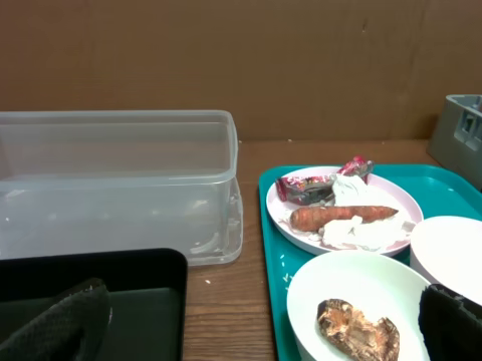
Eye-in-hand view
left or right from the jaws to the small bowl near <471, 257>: right
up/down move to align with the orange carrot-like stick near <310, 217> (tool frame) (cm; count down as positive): +12.1
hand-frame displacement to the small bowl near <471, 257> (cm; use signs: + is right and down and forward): [+20.4, +13.6, +18.5]
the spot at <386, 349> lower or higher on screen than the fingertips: lower
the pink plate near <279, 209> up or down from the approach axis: down
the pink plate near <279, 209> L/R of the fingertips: right
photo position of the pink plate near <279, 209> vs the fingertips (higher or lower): higher
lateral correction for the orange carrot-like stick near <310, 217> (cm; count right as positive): +4.9
